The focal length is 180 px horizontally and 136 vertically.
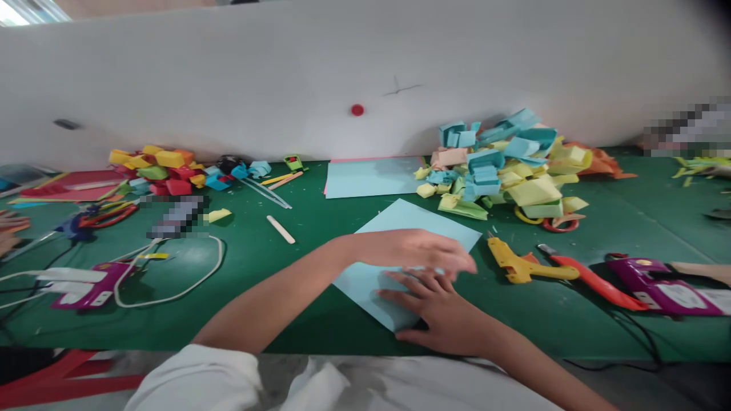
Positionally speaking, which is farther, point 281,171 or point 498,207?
point 281,171

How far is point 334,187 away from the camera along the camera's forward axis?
0.518 m

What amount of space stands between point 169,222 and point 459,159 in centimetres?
78.8

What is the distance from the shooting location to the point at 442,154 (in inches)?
18.31

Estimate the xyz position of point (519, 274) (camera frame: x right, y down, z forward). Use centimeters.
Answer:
(27.1, 15.0, 30.8)

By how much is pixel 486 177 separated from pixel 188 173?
2.593ft

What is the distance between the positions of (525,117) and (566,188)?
0.263 m

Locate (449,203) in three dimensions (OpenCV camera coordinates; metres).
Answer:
(0.211, -0.012, 0.426)

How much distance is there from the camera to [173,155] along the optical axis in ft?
1.684

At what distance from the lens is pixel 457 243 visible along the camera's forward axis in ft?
0.679

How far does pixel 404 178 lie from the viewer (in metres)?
0.530

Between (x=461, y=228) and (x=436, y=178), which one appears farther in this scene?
(x=436, y=178)

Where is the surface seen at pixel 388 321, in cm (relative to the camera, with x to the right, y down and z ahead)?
(4.4, 23.0, 27.9)

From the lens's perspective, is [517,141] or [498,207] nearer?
[517,141]

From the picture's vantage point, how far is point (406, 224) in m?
0.415

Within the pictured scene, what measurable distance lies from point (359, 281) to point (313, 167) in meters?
0.473

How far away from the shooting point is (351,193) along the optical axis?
495 mm

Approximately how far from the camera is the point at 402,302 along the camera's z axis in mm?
277

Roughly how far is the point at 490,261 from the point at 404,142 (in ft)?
1.577

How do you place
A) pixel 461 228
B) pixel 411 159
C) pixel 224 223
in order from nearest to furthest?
pixel 461 228 → pixel 224 223 → pixel 411 159

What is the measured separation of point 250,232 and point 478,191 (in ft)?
1.734

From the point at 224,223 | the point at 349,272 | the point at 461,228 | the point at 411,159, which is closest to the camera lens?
the point at 349,272

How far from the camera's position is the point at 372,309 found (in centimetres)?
29.3
